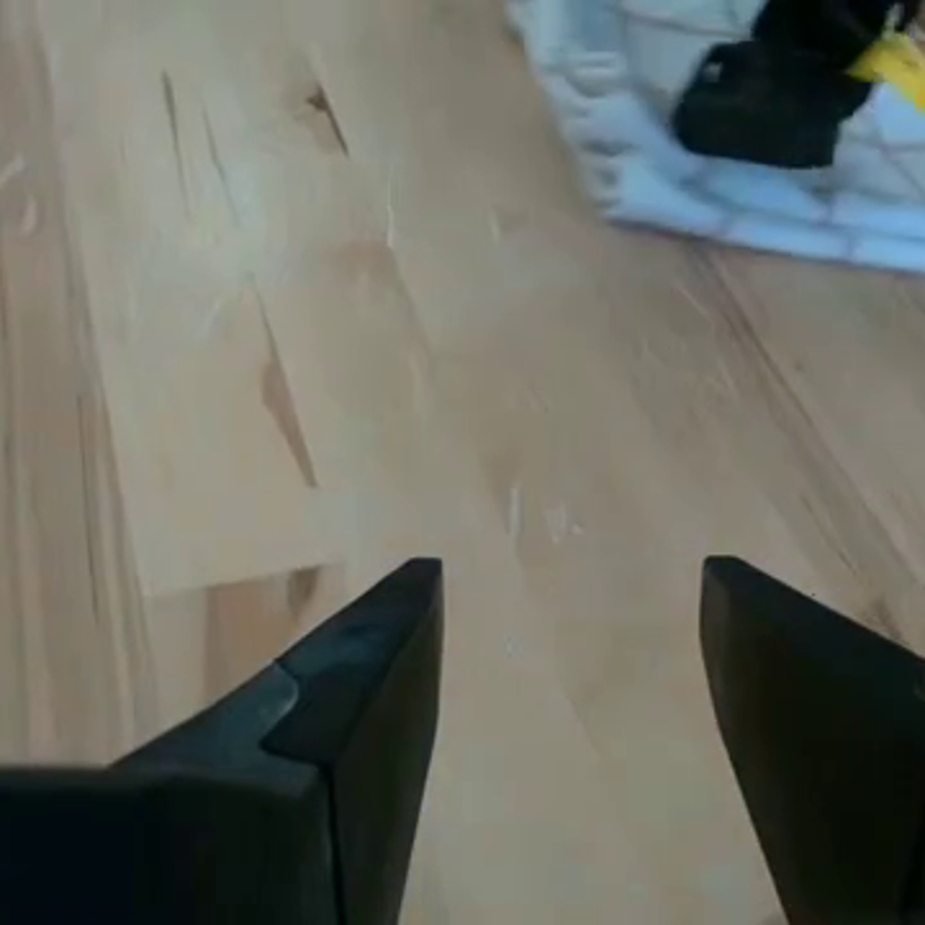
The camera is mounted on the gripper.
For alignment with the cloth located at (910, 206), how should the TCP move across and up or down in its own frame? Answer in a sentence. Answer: For a straight-on approach to the cloth, shift the end effector 0.168 m right and 0.034 m up.
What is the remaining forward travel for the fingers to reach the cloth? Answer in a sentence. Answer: Counting only the direction the gripper points, the cloth is ahead of the jaw tips by 0.286 m.
